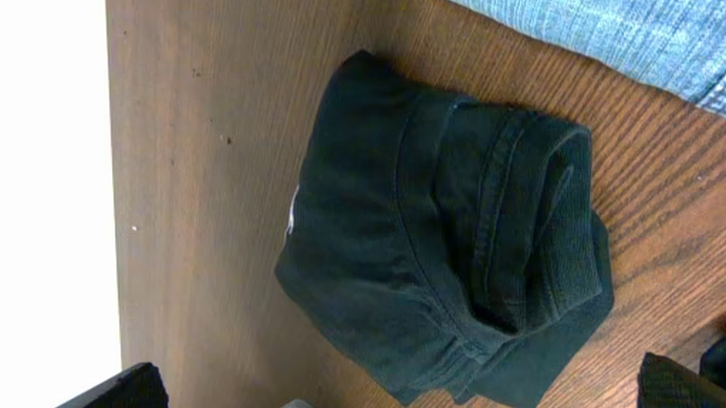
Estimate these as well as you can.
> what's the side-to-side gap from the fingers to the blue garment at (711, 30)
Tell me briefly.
Estimate: 8.1 cm right.
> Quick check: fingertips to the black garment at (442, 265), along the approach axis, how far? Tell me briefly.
Looks like 9.2 cm.
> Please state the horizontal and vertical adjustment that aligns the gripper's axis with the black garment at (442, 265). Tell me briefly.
It's 2.3 cm right and 2.4 cm down.
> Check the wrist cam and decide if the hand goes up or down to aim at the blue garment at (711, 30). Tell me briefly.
Up, toward the blue garment at (711, 30).
